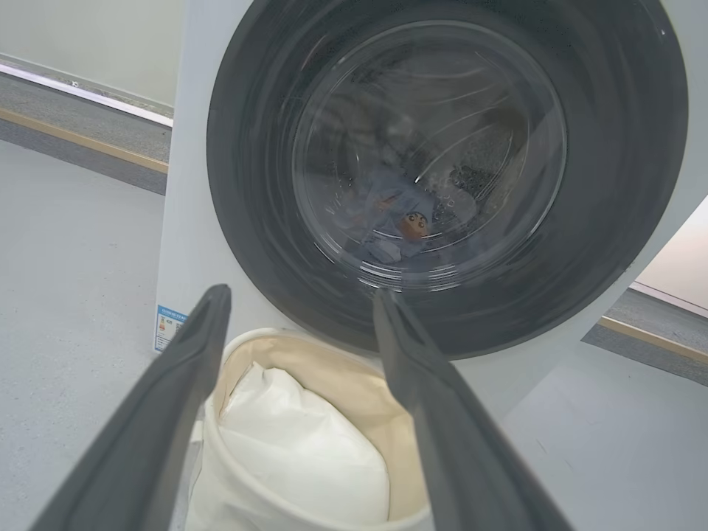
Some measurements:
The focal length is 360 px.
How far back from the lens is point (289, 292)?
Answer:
Roughly 486 mm.
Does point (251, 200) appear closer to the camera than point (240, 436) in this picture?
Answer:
yes
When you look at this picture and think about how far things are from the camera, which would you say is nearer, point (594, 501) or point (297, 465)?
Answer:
Point (297, 465) is closer.
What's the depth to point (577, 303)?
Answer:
Around 455 mm.
